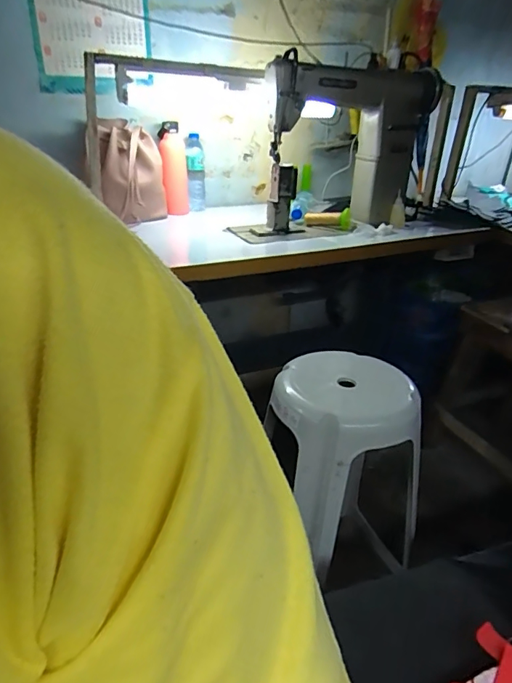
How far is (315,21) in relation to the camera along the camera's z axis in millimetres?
1564

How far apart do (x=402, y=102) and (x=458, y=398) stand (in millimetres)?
1004

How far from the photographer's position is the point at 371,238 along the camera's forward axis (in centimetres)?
127.5

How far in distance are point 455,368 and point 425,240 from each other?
18.81 inches

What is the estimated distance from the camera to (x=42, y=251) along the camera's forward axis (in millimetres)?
107

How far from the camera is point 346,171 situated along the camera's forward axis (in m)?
1.533

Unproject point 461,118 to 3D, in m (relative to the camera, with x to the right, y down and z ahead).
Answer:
(0.642, -0.695, 1.468)

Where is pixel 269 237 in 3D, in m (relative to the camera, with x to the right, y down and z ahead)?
(0.036, -0.283, 1.273)

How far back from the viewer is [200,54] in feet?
4.277

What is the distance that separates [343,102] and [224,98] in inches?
12.38

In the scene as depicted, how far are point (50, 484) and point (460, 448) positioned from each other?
5.102 feet

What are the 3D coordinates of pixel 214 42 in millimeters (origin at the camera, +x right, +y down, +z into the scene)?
(-108, -785, 1233)

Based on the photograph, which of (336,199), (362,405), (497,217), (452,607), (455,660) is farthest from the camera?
(336,199)

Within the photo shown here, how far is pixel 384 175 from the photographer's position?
4.609 feet

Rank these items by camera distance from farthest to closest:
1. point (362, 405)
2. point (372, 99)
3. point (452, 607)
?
point (372, 99) → point (362, 405) → point (452, 607)

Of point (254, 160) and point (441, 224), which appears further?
point (254, 160)

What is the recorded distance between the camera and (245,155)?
157.7cm

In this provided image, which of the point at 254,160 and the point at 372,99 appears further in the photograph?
the point at 254,160

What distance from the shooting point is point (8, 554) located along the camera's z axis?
9.8 centimetres

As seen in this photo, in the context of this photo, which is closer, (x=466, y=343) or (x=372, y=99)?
(x=372, y=99)

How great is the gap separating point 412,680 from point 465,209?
140.4 centimetres

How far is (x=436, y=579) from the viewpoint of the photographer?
588 mm

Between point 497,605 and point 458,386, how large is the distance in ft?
3.810
